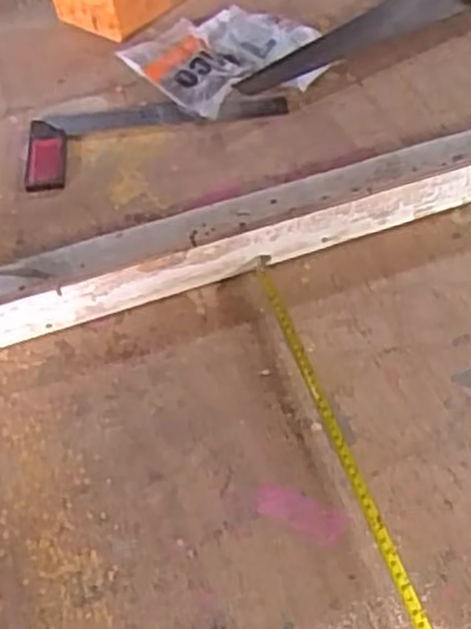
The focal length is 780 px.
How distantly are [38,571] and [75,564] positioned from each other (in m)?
0.028

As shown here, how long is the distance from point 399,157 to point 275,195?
15.0cm

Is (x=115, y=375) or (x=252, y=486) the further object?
(x=115, y=375)

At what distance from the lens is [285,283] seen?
77.8 cm

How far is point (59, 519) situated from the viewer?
625 mm

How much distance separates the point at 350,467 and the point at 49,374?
11.52 inches

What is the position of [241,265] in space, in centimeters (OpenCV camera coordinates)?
(0.8, -4.6, 77.8)

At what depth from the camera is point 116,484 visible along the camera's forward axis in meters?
0.641

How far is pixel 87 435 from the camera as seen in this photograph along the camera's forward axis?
2.233 feet

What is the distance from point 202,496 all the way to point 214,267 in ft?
0.788

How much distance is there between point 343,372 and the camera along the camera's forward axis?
2.278 feet

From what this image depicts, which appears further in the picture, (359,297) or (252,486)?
(359,297)

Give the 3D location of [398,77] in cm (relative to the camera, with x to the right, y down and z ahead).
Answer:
(20.8, -29.5, 100.2)

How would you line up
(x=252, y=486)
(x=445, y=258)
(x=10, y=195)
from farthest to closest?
(x=10, y=195), (x=445, y=258), (x=252, y=486)

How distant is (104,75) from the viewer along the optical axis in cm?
106.2

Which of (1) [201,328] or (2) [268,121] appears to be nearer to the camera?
(1) [201,328]

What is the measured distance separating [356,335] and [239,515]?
0.211 metres

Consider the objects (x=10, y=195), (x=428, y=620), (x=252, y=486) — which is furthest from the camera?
(x=10, y=195)

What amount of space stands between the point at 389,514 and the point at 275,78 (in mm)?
596

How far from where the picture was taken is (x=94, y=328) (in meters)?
0.758

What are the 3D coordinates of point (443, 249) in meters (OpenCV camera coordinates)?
(0.214, -0.065, 0.792)

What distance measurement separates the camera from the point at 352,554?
22.66 inches

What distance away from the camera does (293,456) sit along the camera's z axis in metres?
0.639
